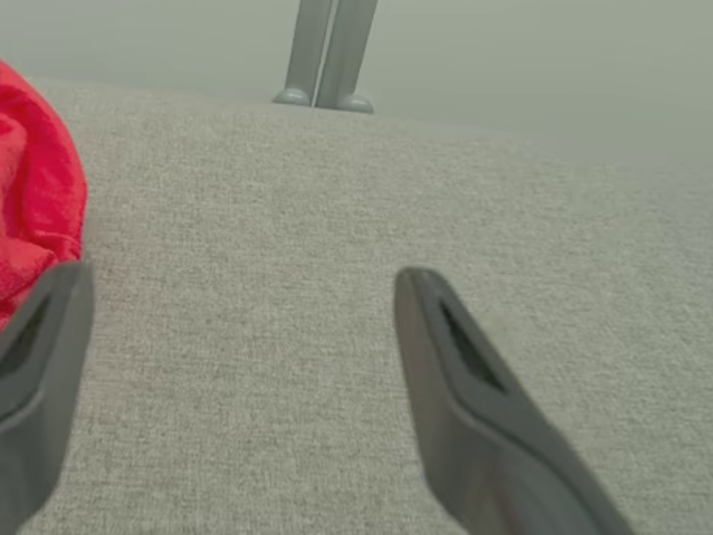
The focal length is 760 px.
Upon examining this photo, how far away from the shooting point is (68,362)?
86 millimetres

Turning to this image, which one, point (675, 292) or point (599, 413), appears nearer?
point (599, 413)

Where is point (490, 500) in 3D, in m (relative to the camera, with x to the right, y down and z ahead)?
(0.013, 0.023, 0.080)

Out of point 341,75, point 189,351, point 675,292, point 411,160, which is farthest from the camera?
point 341,75

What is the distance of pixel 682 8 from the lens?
81.1cm

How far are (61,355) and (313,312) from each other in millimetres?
199

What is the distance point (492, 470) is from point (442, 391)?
11 millimetres

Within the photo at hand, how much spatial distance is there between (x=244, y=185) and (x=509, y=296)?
12.5 cm

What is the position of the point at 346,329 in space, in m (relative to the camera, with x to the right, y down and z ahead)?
(-0.004, 0.023, 0.280)

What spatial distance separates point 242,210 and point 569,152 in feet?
0.757

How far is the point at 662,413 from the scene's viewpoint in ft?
0.935

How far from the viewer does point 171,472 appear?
21.5 centimetres

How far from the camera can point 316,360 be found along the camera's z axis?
0.866 ft

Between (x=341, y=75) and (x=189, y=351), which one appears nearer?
(x=189, y=351)

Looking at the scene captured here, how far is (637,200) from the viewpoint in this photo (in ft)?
1.381

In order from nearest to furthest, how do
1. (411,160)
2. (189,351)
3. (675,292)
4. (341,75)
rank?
1. (189,351)
2. (675,292)
3. (411,160)
4. (341,75)

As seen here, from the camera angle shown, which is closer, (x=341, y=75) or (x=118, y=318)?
(x=118, y=318)

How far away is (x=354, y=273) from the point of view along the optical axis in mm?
307

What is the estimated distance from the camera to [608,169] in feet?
1.504

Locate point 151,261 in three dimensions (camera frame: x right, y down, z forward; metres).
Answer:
(-0.080, -0.002, 0.284)

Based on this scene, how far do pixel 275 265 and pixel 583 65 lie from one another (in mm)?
627

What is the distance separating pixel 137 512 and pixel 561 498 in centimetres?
15.8

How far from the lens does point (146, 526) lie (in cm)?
20.1
